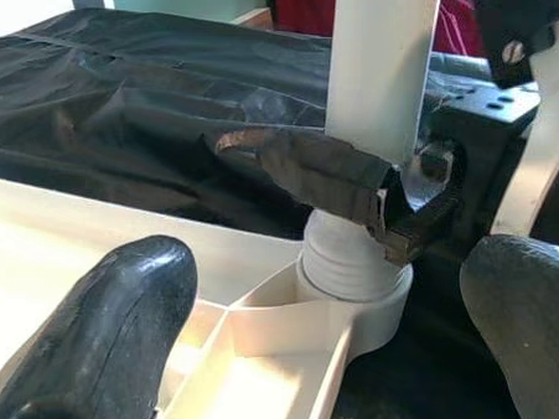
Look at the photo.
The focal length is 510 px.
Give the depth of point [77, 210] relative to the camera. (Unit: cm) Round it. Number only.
24

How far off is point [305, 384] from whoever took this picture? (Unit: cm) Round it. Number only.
19

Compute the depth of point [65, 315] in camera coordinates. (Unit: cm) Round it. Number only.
7

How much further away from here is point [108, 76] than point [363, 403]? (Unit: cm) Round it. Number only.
27

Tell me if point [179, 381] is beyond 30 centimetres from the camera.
No.

